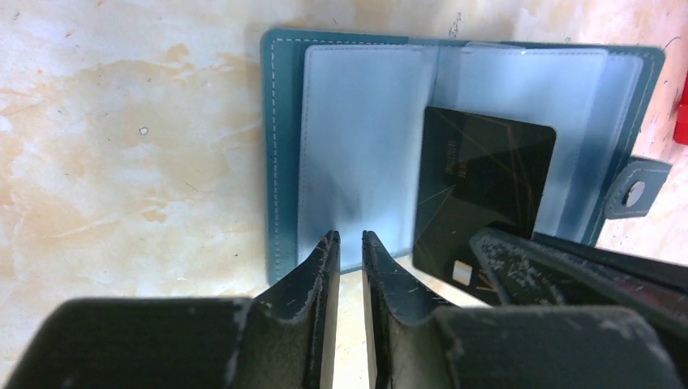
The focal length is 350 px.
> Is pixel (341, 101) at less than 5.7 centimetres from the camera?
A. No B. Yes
A
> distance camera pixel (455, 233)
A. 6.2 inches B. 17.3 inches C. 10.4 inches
A
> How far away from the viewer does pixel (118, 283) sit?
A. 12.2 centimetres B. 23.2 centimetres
A
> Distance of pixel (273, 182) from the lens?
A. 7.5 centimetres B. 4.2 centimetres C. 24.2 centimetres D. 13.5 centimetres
D
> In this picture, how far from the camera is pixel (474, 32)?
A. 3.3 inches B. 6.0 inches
B
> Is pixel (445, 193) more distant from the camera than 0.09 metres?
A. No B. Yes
B
